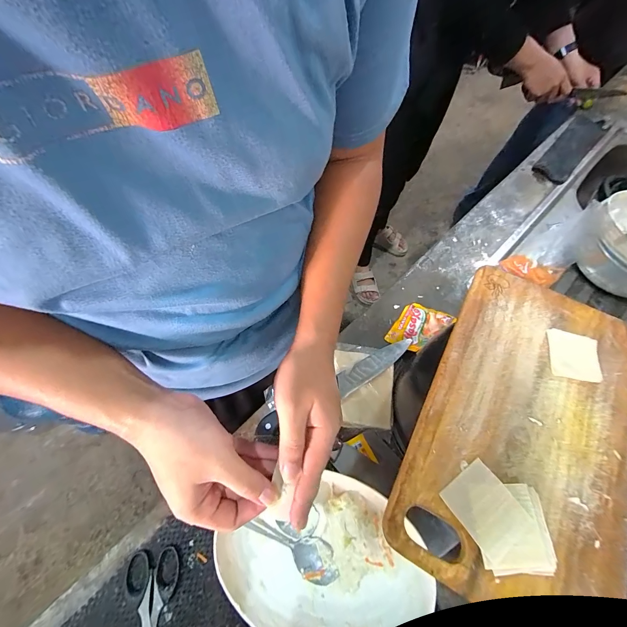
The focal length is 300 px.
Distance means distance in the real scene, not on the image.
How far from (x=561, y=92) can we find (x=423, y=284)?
0.702 metres

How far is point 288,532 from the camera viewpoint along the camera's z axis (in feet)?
1.161

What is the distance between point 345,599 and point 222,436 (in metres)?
0.259

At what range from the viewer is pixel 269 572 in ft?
1.123

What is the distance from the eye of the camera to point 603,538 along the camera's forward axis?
9.54 inches

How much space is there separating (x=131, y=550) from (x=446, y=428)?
1.264ft

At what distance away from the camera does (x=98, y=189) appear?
158 mm

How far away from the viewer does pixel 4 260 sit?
165mm

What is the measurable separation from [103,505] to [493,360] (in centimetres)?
133.9

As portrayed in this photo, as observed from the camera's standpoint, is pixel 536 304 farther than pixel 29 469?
No

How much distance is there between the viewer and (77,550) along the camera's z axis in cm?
99.1

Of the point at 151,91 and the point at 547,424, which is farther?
the point at 547,424

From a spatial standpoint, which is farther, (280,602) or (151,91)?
(280,602)

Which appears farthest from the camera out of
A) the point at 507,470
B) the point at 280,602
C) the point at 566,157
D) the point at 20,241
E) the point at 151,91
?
the point at 566,157

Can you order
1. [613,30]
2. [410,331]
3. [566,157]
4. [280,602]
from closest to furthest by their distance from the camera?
[280,602], [410,331], [566,157], [613,30]

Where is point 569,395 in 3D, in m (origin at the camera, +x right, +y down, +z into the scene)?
(0.251, 0.081, 0.295)

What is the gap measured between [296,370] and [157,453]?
121 millimetres

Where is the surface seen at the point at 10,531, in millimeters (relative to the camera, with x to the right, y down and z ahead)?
(-1025, 738, 1017)

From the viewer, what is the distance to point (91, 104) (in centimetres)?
13.8

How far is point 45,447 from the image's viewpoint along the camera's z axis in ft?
3.749

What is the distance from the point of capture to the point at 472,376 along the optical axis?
0.301 meters

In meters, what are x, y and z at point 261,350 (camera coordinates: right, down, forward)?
(-0.059, 0.042, 0.338)
